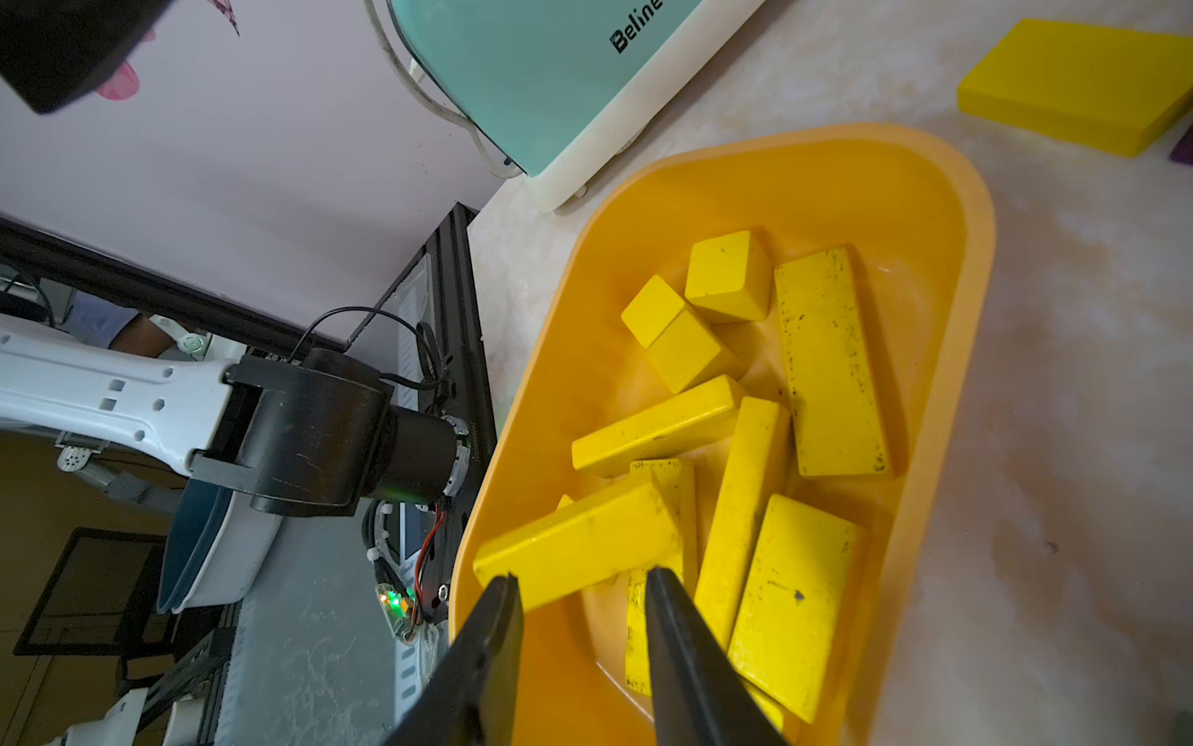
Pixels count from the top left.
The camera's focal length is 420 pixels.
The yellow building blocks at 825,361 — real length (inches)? 3.5
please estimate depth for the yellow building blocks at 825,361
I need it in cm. 17.1
